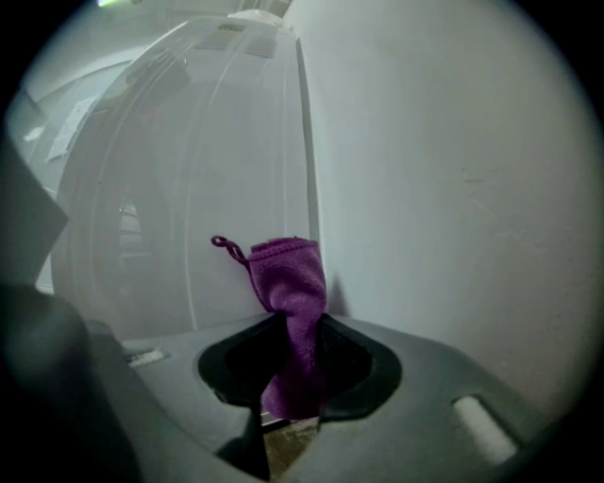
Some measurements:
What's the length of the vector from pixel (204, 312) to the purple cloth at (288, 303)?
7.4 centimetres
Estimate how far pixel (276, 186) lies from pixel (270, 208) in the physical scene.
2.3 centimetres
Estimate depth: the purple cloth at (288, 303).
9.7 centimetres
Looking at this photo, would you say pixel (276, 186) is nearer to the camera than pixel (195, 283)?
No
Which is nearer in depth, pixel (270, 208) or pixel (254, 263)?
Pixel (254, 263)
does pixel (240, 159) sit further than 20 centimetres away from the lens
No
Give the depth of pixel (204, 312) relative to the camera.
9.8 centimetres
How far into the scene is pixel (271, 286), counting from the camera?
10.2 centimetres
